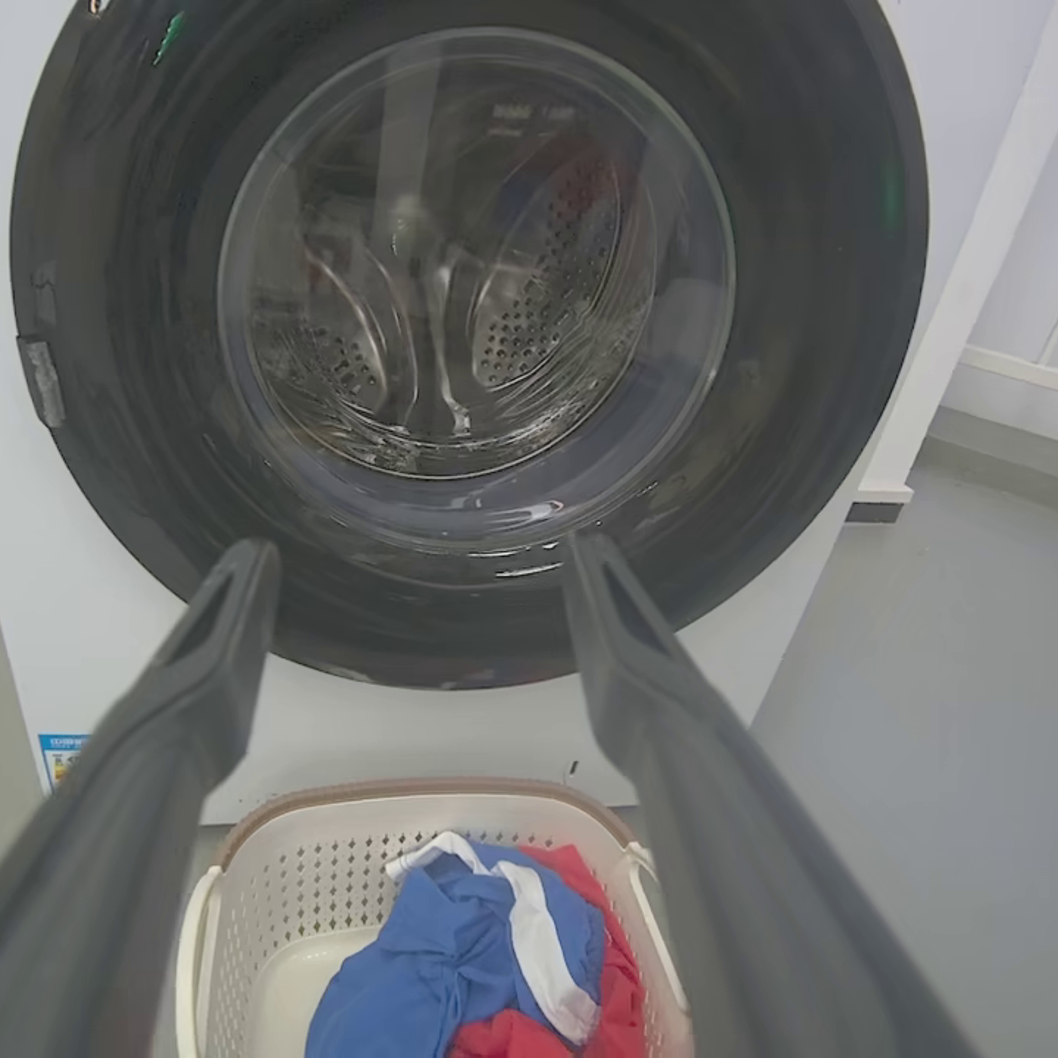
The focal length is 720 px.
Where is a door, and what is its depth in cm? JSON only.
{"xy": [135, 219], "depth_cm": 35.4}
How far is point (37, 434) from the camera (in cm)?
41.9
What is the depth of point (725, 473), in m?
0.455
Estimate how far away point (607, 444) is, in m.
0.509
